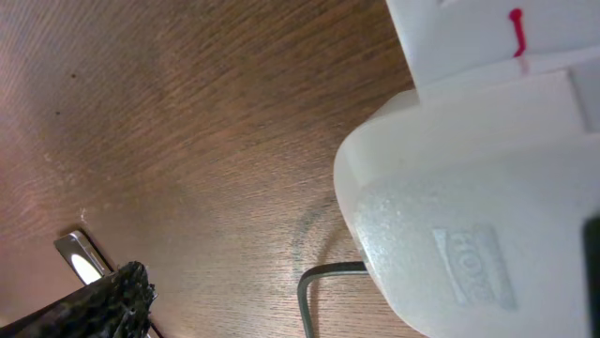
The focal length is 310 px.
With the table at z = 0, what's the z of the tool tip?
I'd estimate 1.7 inches.

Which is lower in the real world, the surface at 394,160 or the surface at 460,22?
It's the surface at 460,22.

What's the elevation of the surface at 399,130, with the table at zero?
Its height is 2.1 inches.

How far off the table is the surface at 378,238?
Its height is 2.2 inches.

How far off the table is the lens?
It's 4.0 inches up.

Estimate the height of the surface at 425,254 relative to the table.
Its height is 2.3 inches.

